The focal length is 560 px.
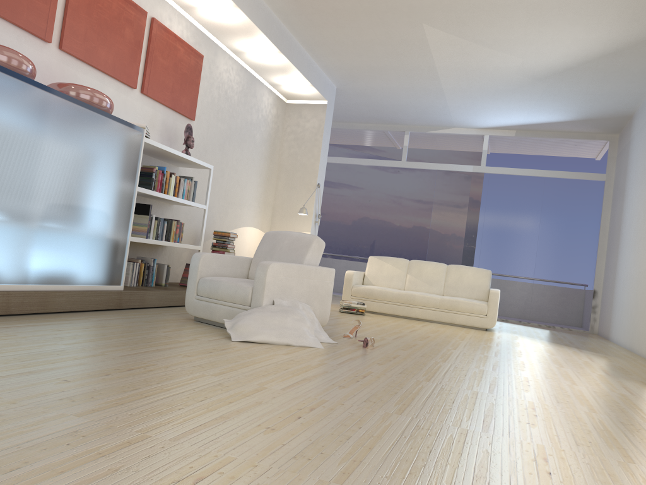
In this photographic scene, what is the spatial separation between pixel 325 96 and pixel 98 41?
4395 mm

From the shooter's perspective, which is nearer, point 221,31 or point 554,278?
point 221,31

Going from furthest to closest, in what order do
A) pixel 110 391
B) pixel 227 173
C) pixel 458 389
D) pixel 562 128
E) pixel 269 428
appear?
pixel 562 128
pixel 227 173
pixel 458 389
pixel 110 391
pixel 269 428

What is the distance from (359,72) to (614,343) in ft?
18.2

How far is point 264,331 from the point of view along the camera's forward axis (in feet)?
12.8

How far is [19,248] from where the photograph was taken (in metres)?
3.72

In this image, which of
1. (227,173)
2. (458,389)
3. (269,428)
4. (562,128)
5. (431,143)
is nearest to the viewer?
(269,428)

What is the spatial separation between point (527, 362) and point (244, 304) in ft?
8.02

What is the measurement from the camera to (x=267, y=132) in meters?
8.68

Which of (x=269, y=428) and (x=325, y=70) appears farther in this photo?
(x=325, y=70)

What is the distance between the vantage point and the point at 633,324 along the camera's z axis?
286 inches

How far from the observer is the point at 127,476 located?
1.41m

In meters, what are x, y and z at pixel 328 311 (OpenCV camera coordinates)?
(0.05, 0.59, 4.81)

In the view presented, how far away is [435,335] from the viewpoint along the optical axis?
6.00 m

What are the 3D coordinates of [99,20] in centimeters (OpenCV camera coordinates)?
(-201, -200, 505)

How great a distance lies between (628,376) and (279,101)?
6377mm

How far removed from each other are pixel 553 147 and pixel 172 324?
366 inches

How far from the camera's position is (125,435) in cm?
171

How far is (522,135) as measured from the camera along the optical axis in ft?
34.5

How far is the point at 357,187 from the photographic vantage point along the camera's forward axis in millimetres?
16267

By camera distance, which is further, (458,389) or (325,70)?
(325,70)

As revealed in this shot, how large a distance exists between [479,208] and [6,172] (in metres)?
8.73

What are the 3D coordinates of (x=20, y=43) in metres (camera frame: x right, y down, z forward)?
(-2.35, -1.54, 4.34)
